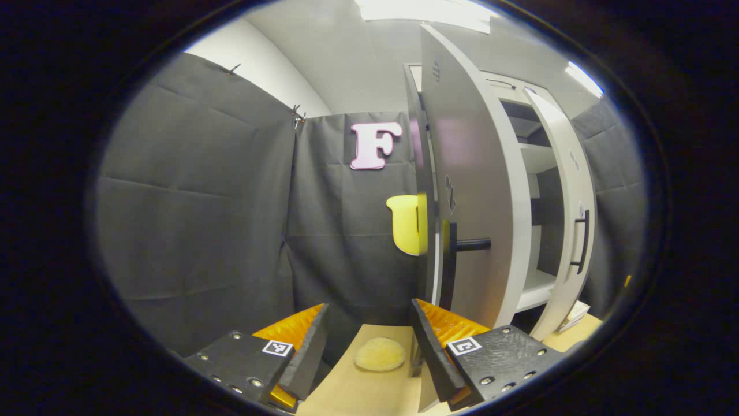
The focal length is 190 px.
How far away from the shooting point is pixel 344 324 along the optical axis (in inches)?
34.57

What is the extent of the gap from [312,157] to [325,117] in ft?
1.220

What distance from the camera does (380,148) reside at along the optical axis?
1.029 m

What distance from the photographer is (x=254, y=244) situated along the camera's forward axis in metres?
0.685

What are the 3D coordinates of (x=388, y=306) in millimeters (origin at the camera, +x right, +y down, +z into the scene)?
(105, 595, 877)

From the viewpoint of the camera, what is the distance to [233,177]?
612mm

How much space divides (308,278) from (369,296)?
34.9cm

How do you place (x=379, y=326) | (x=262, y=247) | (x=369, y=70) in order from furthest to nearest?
1. (x=369, y=70)
2. (x=379, y=326)
3. (x=262, y=247)

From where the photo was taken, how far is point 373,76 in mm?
1973

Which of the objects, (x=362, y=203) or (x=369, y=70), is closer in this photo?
(x=362, y=203)

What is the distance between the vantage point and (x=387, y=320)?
867mm

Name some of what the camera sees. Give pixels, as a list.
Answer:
- coaster [379, 353]
- table [370, 393]

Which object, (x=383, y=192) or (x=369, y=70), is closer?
(x=383, y=192)

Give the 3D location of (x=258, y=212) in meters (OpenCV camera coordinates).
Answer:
(-0.508, 0.012, 0.741)

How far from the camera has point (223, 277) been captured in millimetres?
492

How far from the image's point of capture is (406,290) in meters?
0.879

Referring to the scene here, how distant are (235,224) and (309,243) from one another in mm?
419

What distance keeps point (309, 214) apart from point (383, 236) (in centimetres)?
41.2
